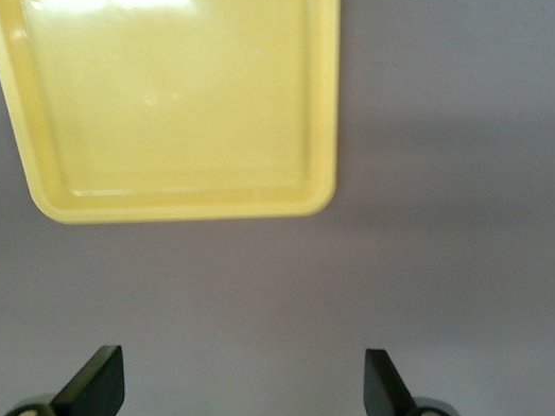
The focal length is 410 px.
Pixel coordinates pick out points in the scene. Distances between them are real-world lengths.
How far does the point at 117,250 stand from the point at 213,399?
26.6cm

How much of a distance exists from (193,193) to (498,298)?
41.9 cm

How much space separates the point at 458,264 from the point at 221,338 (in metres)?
0.326

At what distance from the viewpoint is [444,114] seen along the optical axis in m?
0.452

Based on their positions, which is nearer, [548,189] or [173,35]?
[173,35]

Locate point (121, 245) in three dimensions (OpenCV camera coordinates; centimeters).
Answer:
(-19.1, 4.6, 50.1)

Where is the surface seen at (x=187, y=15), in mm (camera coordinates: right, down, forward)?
(-91, -194, 410)

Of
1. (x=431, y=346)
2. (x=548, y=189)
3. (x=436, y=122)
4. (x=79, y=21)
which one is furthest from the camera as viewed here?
(x=431, y=346)

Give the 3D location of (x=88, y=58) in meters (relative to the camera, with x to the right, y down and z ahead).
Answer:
(-0.196, -0.155, 0.422)

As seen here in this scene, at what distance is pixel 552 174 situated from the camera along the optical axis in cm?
48.1

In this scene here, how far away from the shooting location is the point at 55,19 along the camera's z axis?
40.7 cm

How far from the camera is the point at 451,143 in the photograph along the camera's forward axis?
46.5cm

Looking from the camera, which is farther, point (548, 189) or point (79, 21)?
point (548, 189)

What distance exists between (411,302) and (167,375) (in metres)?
0.352

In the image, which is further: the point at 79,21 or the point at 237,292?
the point at 237,292

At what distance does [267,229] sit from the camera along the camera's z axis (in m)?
0.498

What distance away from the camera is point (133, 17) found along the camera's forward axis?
409 millimetres

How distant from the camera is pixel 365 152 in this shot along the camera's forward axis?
0.466 m

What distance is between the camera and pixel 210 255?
50.9cm

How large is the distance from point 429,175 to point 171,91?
30.5cm

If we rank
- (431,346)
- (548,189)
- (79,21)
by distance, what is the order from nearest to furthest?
(79,21), (548,189), (431,346)

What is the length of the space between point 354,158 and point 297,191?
7.5cm

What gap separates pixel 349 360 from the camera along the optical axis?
22.64 inches
